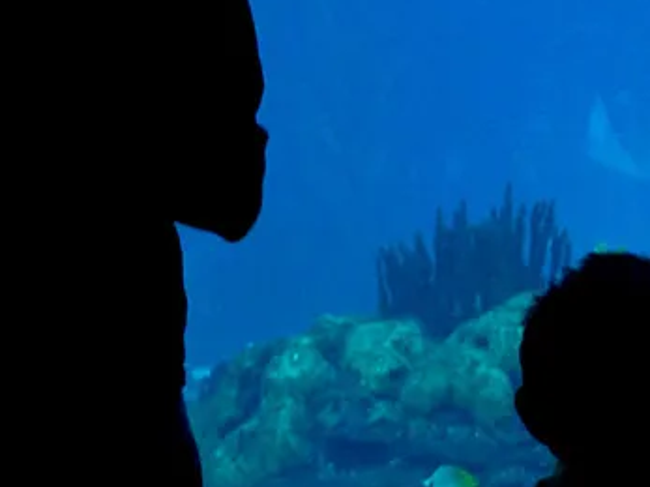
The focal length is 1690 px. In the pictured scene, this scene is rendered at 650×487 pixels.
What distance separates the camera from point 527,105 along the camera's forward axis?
49872 mm

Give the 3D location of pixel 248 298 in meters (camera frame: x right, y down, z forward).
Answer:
(-1.15, 0.92, 30.09)

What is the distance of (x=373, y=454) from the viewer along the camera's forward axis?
10.3 meters

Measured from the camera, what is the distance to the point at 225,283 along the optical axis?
30.3 meters

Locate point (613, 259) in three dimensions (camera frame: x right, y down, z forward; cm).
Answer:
(33, 2, 198)

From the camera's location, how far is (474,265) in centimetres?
1305

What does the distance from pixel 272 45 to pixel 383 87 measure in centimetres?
231

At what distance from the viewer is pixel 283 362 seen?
11188 mm

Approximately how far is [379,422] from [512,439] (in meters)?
0.85

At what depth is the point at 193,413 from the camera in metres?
12.3

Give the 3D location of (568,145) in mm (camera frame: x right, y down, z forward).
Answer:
(6551, -2694, 46737)

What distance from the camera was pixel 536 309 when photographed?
1.97m

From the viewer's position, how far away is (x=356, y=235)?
31.6 m

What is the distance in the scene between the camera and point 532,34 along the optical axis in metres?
52.4
